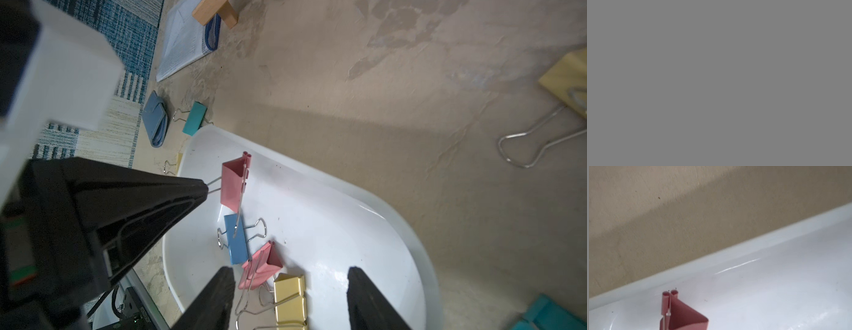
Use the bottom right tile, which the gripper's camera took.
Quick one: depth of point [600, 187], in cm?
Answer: Approx. 14.4 cm.
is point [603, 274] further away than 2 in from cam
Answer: Yep.
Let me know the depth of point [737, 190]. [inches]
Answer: Approx. 6.1 in.
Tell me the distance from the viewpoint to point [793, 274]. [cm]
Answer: Approx. 16.0 cm.
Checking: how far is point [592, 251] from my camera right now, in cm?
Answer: Approx. 14.4 cm.
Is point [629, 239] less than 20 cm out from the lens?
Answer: Yep.
